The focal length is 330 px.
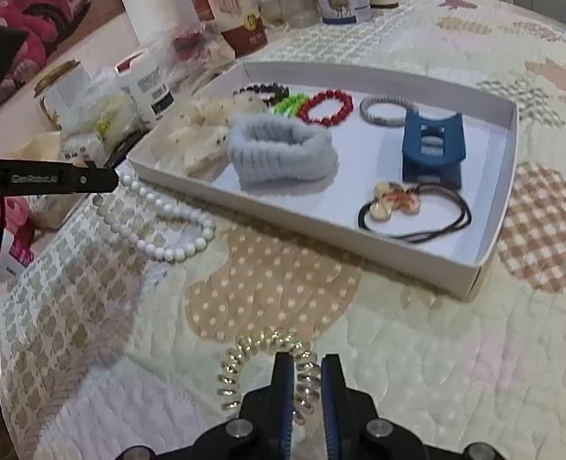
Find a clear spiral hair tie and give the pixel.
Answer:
(256,346)

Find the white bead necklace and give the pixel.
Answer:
(153,227)

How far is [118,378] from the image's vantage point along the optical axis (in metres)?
0.199

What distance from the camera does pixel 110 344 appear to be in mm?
218

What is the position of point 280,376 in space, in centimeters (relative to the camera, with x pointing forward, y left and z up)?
(9.9, 0.1, -4.7)

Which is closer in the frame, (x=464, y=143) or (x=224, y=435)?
(x=224, y=435)

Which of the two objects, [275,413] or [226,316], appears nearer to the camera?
[275,413]

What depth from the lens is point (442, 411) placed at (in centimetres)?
13.9

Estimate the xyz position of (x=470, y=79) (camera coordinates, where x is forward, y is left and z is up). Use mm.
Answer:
(335, -225, 196)

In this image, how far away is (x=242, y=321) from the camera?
0.204 meters

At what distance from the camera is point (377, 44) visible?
0.445 metres

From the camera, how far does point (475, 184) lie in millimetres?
226

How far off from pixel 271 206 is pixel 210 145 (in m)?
0.109

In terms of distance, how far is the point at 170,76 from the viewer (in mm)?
455

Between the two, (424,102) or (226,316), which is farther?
(424,102)

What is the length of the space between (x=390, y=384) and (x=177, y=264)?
177 millimetres

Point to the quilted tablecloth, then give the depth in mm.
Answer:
(424, 352), 163 mm

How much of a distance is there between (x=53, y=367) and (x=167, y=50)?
0.467 meters

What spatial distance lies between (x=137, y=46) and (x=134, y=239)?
0.438 m

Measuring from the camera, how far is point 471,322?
165 millimetres
